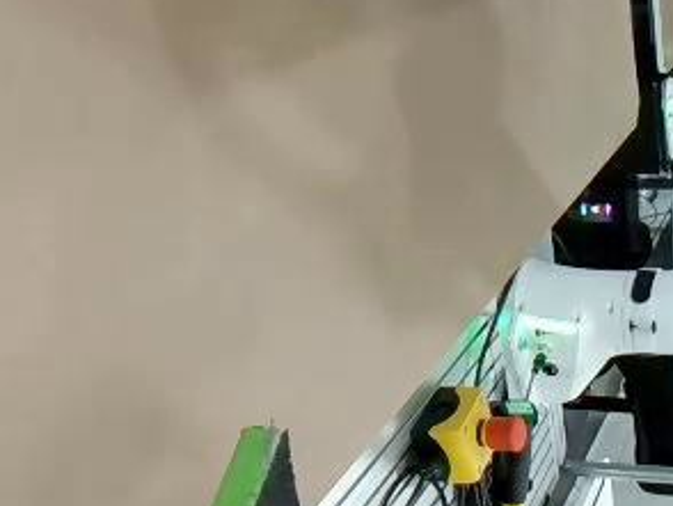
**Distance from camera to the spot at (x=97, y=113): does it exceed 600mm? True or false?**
False.

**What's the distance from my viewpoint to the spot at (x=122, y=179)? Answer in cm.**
31.7cm.

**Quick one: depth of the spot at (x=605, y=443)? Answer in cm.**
311.9cm.

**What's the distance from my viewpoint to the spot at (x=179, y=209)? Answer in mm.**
346mm.

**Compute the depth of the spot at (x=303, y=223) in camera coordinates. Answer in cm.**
42.1cm.

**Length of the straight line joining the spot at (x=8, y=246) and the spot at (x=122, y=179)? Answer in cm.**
6.0cm.

